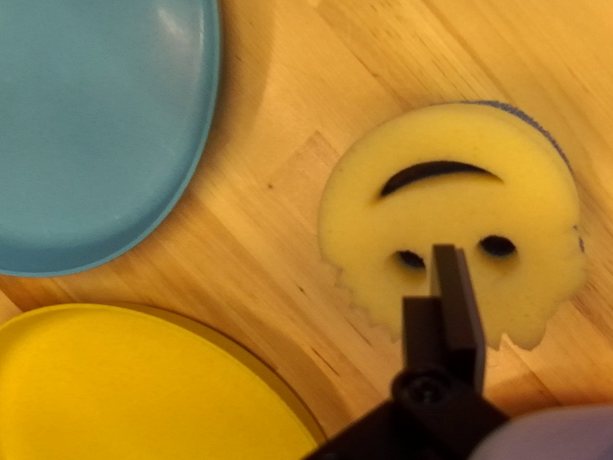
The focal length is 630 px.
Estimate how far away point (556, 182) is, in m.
0.209
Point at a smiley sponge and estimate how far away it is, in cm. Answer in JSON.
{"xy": [456, 176], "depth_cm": 21.8}
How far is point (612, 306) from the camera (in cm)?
27.2
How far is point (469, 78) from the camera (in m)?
0.252
